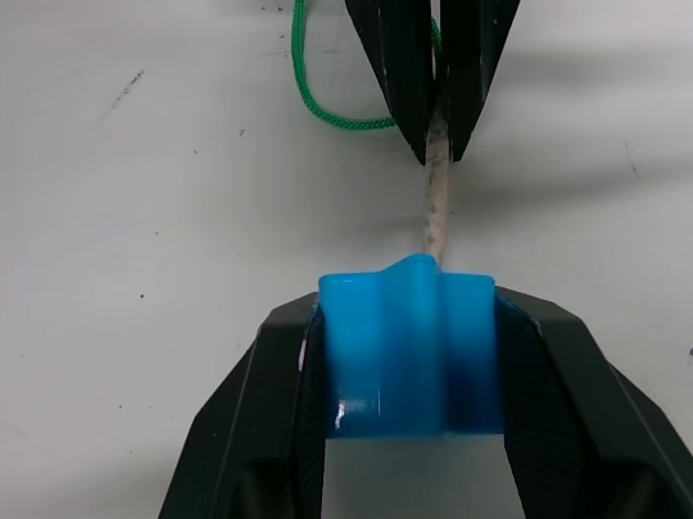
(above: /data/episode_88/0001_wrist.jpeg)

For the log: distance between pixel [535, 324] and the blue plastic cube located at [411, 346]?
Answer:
0.02 metres
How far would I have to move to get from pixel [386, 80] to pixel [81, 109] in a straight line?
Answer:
0.09 metres
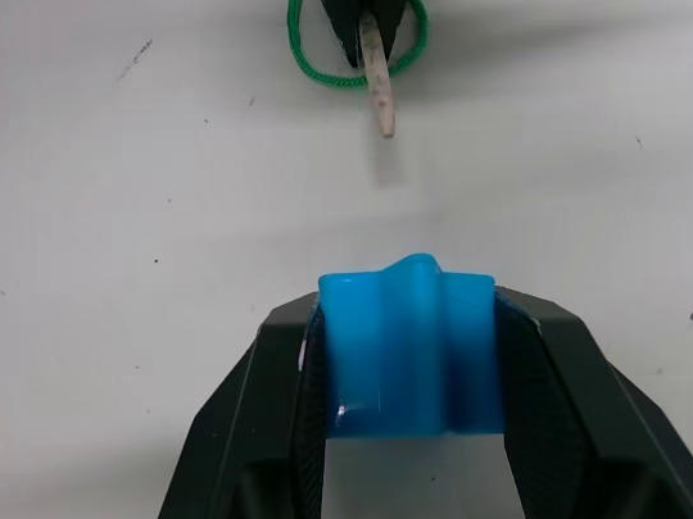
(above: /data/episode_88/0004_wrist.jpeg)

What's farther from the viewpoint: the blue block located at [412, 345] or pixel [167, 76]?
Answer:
Pixel [167, 76]
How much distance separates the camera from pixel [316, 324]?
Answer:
0.08 metres
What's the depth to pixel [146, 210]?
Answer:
0.12 metres
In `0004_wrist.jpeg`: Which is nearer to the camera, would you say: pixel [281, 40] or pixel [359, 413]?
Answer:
Pixel [359, 413]
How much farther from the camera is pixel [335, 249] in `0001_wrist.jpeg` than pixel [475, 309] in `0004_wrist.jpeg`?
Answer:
0.03 metres
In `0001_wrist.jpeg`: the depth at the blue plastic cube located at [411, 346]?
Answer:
0.08 metres
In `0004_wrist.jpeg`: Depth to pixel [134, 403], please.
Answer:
0.10 metres
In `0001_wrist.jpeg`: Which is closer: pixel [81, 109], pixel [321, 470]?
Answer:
Pixel [321, 470]
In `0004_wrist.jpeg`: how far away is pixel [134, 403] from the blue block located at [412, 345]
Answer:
0.06 metres
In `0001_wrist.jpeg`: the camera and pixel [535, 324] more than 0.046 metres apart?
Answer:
Yep
